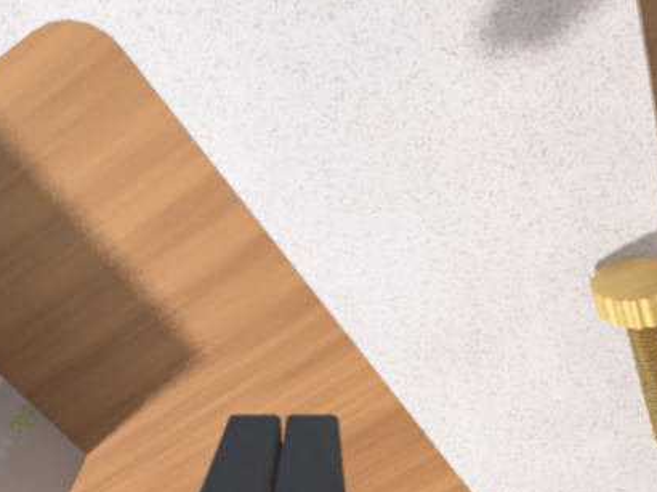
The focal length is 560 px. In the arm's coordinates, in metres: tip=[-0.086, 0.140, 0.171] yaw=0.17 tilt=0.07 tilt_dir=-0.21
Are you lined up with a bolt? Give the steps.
Bolt: at (643, 305)
Spot straight below the gripper: (294, 232)
Gap right in the picture ≈ 0.101 m
Gap up in the picture ≈ -0.017 m
Picture right, in the arm's axes = (cos(yaw), sin(yaw)) = (cos(0.17), sin(0.17)) = (0.986, 0.169)
Picture up, in the arm's axes = (-sin(yaw), cos(yaw)) = (-0.169, 0.986)
Move = gap right * picture right + gap up * picture up = 0.101 * (0.986, 0.169) + (-0.017) * (-0.169, 0.986) = (0.102, 0.000) m
Target = tip + move = (-0.086, 0.140) + (0.102, 0.000) = (0.016, 0.140) m
Length of the move = sqrt(0.102^2 + 0.000^2) = 0.102 m
Lined up (within 0.02 m)? 0.102 >= 0.02, so no
